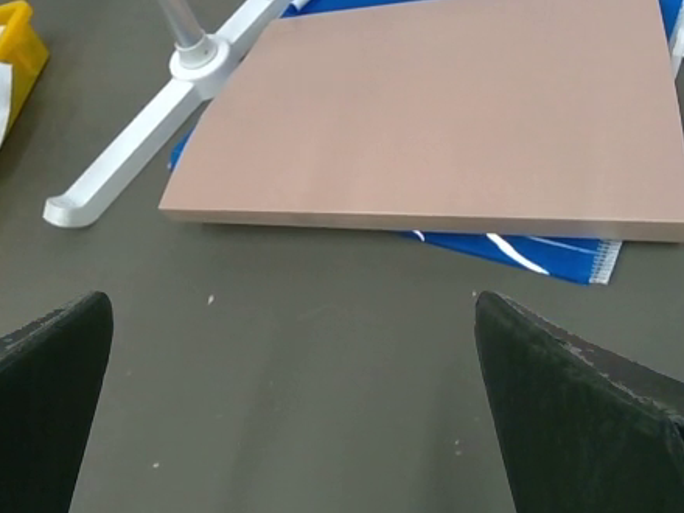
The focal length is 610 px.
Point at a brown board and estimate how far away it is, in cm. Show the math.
Location: (516, 109)
Endpoints: (224, 88), (678, 108)
Size in pixels = √((678 - 224)² + (108 - 88)²) = 454 px
Actual size ≈ 30.6 cm
Depth = focal length · actual size / size in pixels = 610 · 30.6 / 454 = 41.1 cm
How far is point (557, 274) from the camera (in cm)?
33.0
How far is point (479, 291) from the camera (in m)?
0.344
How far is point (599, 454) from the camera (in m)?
0.088
